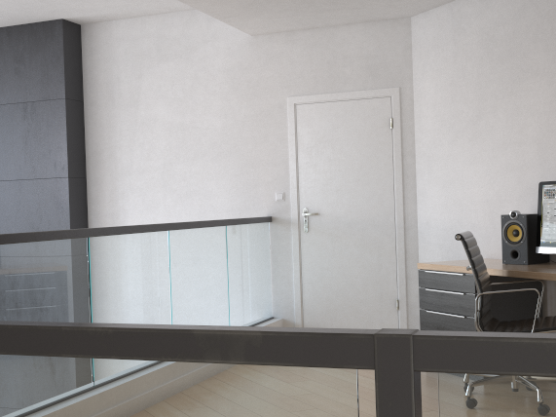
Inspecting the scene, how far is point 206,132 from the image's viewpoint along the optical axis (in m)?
7.82

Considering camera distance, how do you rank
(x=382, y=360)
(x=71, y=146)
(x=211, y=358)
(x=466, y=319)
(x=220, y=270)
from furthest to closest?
1. (x=71, y=146)
2. (x=220, y=270)
3. (x=466, y=319)
4. (x=211, y=358)
5. (x=382, y=360)

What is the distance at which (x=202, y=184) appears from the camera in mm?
7837

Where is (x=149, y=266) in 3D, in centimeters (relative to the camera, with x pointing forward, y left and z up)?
(545, 82, -37)

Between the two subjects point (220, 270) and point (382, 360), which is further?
point (220, 270)

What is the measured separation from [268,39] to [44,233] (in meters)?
3.82

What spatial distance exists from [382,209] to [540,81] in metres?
1.86

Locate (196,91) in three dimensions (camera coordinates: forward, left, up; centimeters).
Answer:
(785, 75, 107)

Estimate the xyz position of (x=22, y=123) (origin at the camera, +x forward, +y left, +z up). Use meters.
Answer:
(8.09, 2.43, 0.81)

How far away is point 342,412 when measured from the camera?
125cm

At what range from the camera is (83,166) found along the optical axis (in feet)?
26.9

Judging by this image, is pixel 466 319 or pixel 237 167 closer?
pixel 466 319

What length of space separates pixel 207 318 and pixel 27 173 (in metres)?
2.82

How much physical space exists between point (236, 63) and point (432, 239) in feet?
7.65

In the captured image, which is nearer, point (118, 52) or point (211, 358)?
point (211, 358)

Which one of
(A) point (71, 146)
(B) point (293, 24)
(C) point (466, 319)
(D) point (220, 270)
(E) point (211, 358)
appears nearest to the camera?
(E) point (211, 358)

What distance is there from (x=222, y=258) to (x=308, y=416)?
5.34 metres

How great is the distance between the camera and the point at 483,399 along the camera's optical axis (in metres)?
1.18

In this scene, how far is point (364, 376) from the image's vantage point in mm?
5955

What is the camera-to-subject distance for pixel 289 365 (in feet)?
4.10

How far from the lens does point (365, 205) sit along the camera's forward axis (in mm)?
7350

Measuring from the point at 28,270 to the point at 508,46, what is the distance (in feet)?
12.3

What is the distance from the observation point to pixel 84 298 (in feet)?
15.4
